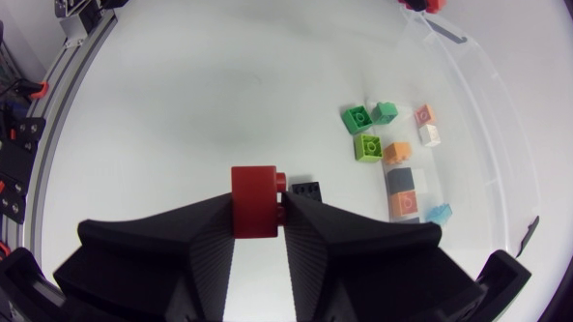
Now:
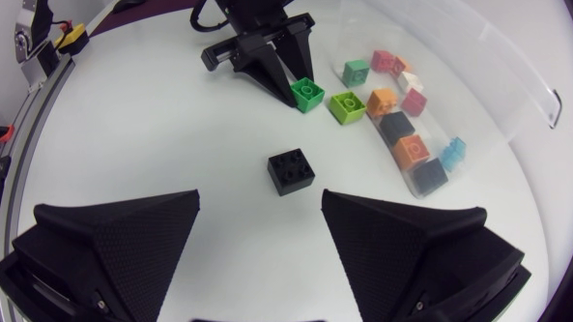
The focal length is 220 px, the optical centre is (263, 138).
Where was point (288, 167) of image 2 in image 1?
[304, 196]
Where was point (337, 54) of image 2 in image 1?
[374, 89]
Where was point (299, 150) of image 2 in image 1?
[317, 183]
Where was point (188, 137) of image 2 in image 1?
[226, 141]
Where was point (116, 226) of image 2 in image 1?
on the gripper
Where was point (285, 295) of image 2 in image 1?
[273, 287]
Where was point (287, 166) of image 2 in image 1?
[304, 195]
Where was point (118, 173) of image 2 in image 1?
[156, 159]
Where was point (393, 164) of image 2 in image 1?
[386, 208]
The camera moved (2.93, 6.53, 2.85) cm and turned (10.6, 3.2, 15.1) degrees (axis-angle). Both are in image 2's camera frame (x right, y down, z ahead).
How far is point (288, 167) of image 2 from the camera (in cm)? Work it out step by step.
Same point in image 1: (304, 196)
Lens distortion: small
Corrected for the turn = (304, 196) rotated by (-10.6, -3.2, -15.1) degrees = (314, 229)
Shift in y = 229 - 167 = 62 px
Pixels from centre = 229 - 138 = 91 px
Depth = (focal length · move down - pixels from centre · move ahead) / shift = (220 · 6.53 - 91 · 2.85) / 62 = (1436.6 - 259.35) / 62 = 1177.25 / 62 = 19.0 cm
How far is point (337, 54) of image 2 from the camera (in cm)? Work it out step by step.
Same point in image 1: (374, 89)
Lens distortion: too large to triangulate
Depth by eye ≈ 28.4 cm
